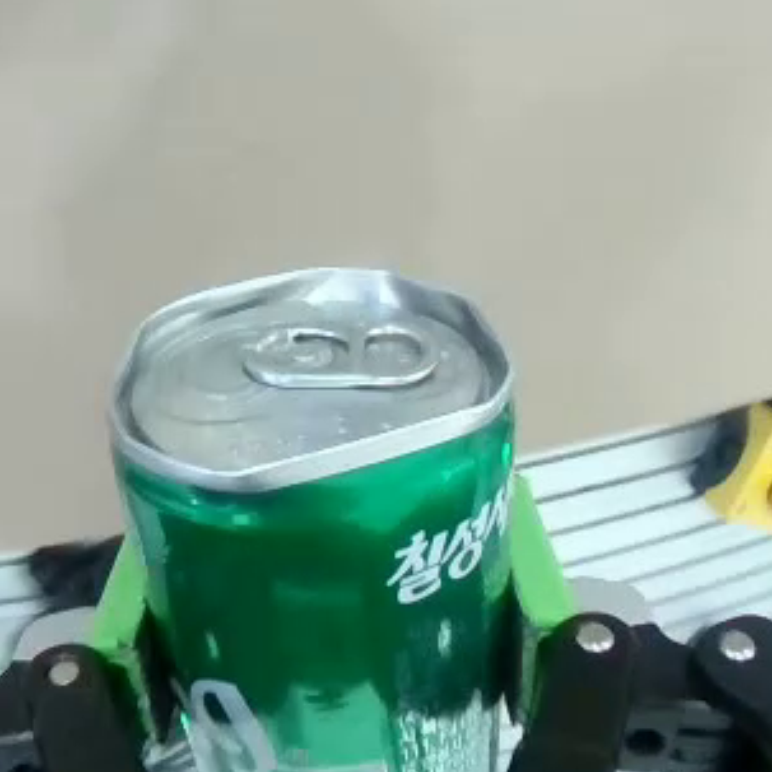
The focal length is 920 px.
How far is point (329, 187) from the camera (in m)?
0.370
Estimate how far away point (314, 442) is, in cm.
10.6
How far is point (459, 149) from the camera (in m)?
0.370
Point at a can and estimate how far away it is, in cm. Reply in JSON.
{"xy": [314, 421], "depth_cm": 10.9}
